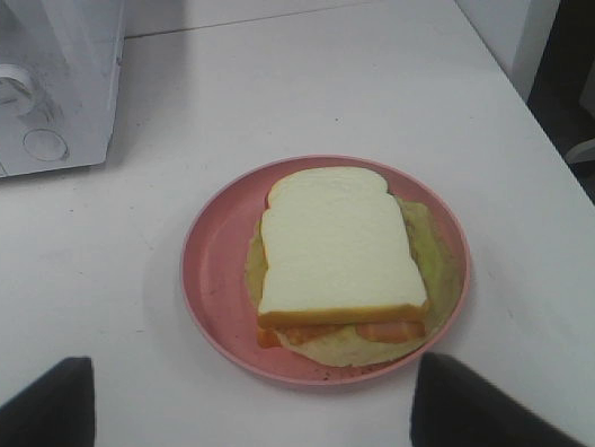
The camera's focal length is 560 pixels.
lateral correction for the sandwich near (x=338, y=243) (millimeters)	right 65
lateral correction for the round pink plate near (x=211, y=265)	left
remaining stroke from the gripper tips to the round pink plate near (x=211, y=265) (millimeters)	311
end effector to the sandwich near (x=338, y=243) axial (millimeters)	266
